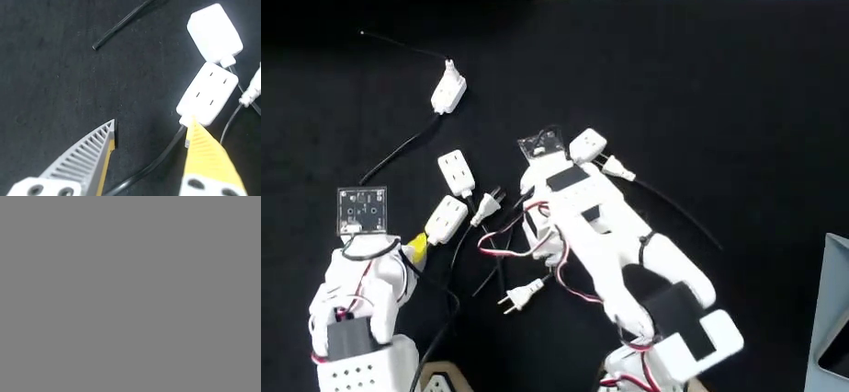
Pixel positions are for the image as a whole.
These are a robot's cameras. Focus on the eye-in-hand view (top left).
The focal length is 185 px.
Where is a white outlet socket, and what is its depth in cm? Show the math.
Location: (208, 96)
Edges: (186, 127), (223, 68)
Apparent size = sqrt((223 - 186)**2 + (127 - 68)**2) = 70 px
Actual size ~ 5.8 cm
Depth = focal length * actual size / apparent size = 185 * 5.8 / 70 = 15.3 cm
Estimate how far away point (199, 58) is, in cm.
18.2
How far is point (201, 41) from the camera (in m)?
0.173
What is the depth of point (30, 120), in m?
0.184
